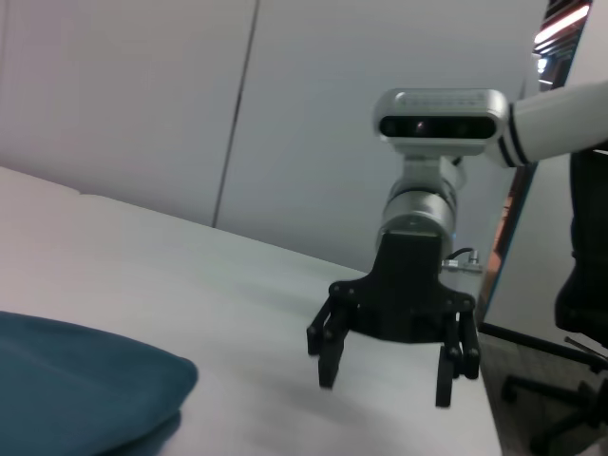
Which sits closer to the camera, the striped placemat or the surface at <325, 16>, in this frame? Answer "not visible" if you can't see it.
not visible
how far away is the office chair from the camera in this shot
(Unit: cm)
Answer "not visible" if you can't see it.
133.3cm.
